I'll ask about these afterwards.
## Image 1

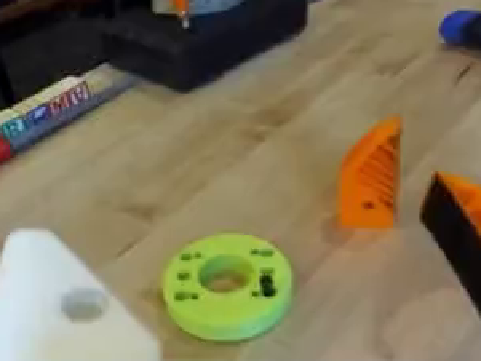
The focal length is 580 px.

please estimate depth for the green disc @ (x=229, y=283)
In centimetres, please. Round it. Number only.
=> 43
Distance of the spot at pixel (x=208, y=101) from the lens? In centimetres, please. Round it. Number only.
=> 67
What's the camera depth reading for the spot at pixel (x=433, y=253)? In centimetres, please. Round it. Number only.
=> 44
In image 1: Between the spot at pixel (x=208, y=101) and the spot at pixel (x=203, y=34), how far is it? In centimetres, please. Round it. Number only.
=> 8
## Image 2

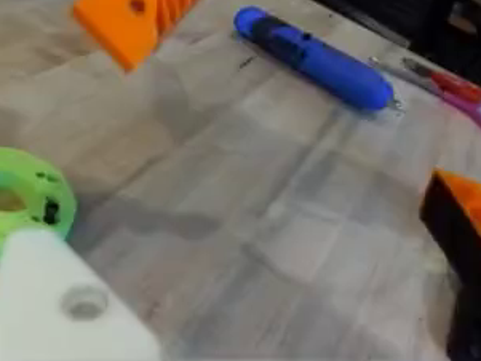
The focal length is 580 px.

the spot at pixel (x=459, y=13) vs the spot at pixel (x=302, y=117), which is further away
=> spot at pixel (x=459, y=13)
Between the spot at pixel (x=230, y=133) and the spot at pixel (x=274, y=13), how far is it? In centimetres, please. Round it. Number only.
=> 37
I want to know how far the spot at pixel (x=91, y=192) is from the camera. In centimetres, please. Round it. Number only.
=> 41
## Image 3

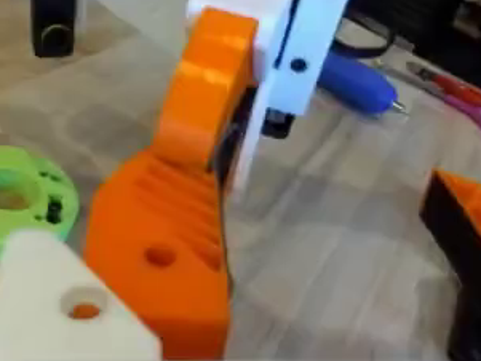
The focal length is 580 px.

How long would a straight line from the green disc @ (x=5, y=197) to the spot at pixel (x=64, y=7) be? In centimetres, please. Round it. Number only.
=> 13
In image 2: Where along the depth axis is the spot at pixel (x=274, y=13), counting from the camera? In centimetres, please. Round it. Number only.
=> 85
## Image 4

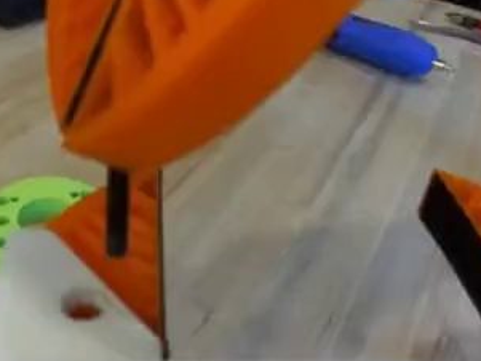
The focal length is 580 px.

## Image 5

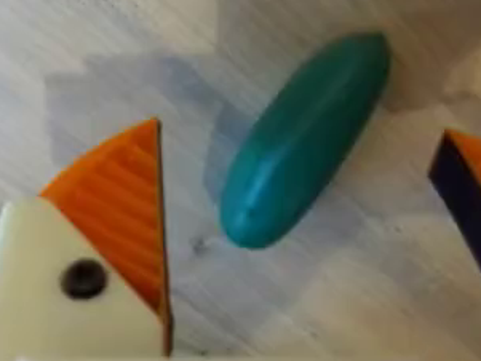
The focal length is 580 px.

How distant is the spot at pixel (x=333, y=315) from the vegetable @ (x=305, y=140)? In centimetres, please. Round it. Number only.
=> 10
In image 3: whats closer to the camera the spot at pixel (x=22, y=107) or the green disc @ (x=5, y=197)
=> green disc @ (x=5, y=197)
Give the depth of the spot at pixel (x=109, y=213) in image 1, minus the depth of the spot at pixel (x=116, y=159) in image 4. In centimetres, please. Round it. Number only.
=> 40
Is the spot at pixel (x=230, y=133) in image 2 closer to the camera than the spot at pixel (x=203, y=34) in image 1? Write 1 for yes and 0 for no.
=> 1
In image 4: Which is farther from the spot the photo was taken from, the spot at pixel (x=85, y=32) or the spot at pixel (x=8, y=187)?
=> spot at pixel (x=8, y=187)
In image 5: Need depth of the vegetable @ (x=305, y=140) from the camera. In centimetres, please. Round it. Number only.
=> 20
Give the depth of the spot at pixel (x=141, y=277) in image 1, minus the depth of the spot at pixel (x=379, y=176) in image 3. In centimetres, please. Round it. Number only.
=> -15
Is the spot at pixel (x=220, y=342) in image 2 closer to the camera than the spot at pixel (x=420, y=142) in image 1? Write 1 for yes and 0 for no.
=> 1
